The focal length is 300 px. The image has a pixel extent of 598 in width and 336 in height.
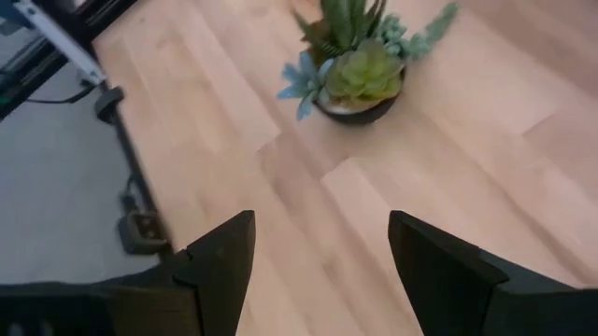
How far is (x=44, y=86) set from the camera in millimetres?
583

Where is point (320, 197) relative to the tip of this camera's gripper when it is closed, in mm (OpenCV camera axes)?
(15, 11, 229)

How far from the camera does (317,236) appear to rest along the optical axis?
0.33 m

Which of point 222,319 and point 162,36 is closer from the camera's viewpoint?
point 222,319

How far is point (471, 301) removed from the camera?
0.212ft

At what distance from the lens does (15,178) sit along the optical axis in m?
1.73

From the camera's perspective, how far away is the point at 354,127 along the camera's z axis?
1.136 feet

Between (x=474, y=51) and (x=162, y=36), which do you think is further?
(x=162, y=36)

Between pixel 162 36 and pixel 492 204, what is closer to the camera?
pixel 492 204

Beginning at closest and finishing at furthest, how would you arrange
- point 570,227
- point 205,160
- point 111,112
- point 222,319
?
point 222,319
point 570,227
point 205,160
point 111,112

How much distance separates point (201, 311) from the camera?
6.2 cm

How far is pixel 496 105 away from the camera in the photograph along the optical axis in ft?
0.99

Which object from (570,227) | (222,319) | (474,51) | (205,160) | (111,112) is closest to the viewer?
(222,319)

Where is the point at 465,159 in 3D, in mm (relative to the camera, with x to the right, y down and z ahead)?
(166, -11, 299)

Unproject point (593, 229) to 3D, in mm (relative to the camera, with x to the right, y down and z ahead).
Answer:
(249, 49, 253)

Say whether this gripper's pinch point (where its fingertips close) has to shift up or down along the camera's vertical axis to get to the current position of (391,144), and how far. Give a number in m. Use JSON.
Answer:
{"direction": "up", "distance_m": 0.047}

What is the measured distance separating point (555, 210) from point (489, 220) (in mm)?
53

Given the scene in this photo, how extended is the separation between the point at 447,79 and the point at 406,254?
0.29 metres

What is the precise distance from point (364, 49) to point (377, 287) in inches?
8.89

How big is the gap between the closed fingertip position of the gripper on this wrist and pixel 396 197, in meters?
0.22

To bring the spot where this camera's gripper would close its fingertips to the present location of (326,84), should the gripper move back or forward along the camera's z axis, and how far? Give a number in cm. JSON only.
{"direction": "forward", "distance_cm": 17.4}

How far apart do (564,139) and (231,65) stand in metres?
0.40

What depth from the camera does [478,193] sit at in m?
0.29

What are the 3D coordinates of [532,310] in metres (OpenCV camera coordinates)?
(0.039, 0.023, 0.050)

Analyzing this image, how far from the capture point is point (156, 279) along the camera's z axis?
0.06m

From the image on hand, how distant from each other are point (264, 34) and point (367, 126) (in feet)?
0.69

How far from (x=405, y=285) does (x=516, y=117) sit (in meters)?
0.28
